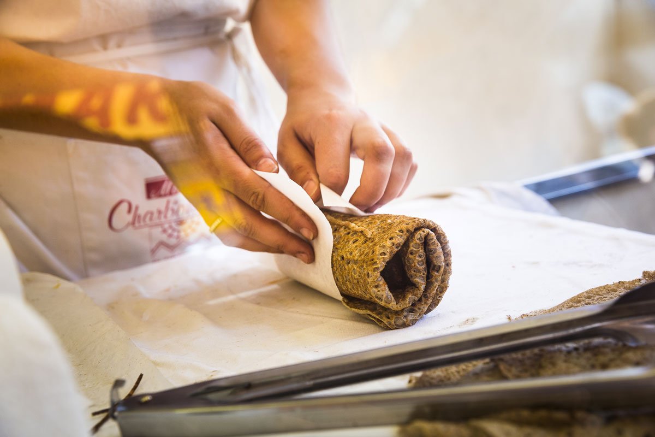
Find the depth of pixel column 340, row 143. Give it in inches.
Pixel column 340, row 143 sits about 20.4 inches away.
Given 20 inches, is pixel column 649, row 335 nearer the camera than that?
yes
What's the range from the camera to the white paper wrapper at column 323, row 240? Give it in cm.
Its depth is about 48.7 centimetres.
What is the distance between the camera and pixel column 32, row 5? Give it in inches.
Approximately 21.3 inches.
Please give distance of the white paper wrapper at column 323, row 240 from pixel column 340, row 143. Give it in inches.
2.7 inches
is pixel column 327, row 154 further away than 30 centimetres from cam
yes
